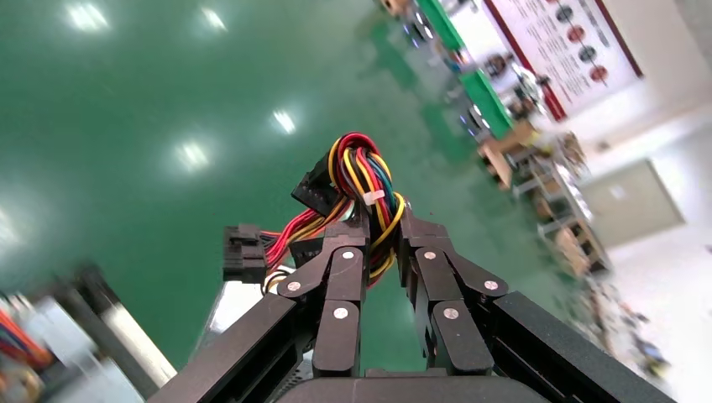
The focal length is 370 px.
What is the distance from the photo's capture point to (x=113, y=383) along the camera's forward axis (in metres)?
0.377

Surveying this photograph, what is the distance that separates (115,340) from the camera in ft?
1.481

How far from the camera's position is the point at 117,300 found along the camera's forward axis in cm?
47.7

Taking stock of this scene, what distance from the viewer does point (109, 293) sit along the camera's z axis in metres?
0.474

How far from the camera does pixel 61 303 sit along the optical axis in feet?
1.406

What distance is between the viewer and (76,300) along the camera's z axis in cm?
44.1

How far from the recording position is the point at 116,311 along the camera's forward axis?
0.468 metres

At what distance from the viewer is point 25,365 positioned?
1.090 feet
